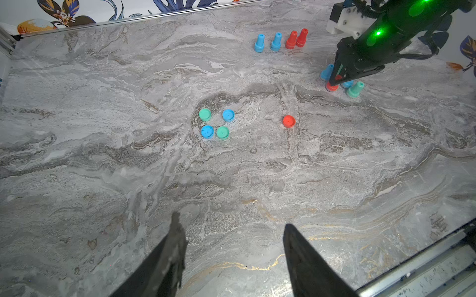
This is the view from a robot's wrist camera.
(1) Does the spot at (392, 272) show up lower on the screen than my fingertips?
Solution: Yes.
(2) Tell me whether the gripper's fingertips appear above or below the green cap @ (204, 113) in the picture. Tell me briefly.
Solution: In the picture, the gripper's fingertips are below the green cap @ (204, 113).
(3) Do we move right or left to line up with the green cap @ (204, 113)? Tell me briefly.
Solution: The green cap @ (204, 113)? left.
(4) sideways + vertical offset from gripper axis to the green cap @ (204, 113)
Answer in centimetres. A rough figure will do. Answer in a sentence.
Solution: Move 7 centimetres left and 3 centimetres down.
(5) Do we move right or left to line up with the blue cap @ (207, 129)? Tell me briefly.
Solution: The blue cap @ (207, 129)? left.
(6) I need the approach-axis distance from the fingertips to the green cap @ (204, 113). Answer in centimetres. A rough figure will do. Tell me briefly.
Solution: Around 28 centimetres forward.
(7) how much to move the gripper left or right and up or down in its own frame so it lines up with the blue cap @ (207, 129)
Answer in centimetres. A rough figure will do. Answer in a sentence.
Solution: The gripper should go 6 centimetres left and 5 centimetres down.
